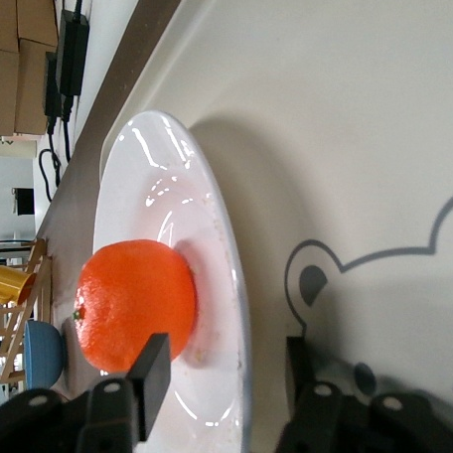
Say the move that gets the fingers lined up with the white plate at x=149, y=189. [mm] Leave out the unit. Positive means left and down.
[57, -67]
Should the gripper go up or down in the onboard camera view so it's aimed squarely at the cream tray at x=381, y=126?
up
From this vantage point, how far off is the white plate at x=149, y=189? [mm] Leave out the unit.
250
